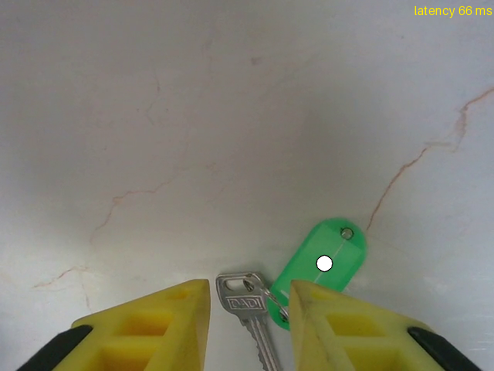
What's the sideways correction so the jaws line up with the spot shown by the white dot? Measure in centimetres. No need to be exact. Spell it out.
right by three centimetres
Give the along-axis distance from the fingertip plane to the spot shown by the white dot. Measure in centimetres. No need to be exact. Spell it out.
two centimetres
